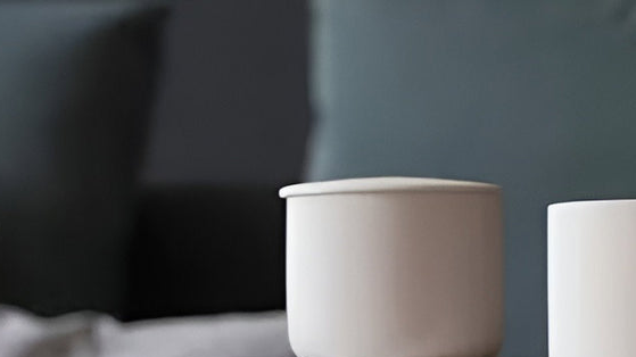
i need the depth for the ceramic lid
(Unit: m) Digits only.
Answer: 1.0
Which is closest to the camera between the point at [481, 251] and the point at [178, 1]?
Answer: point at [481, 251]
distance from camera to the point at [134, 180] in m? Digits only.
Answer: 1.3
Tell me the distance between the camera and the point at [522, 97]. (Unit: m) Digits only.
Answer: 1.3
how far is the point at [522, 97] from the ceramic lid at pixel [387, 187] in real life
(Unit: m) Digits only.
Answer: 0.3
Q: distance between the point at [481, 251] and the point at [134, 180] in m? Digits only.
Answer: 0.3
